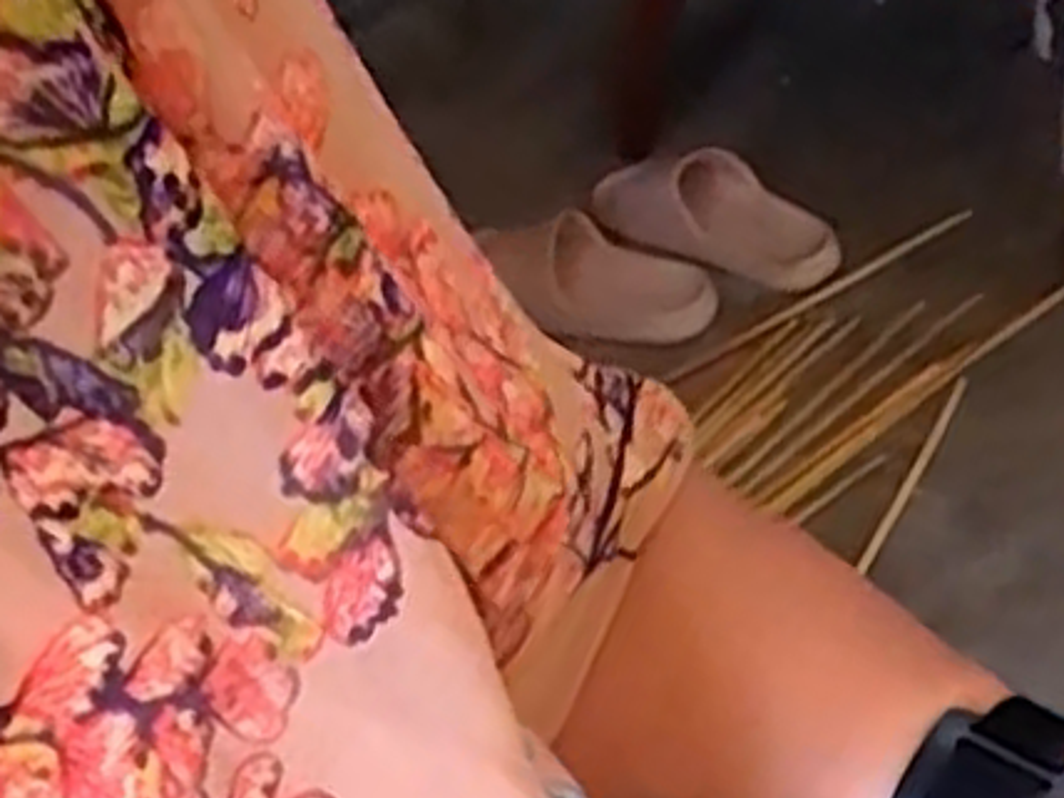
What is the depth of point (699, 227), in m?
1.311
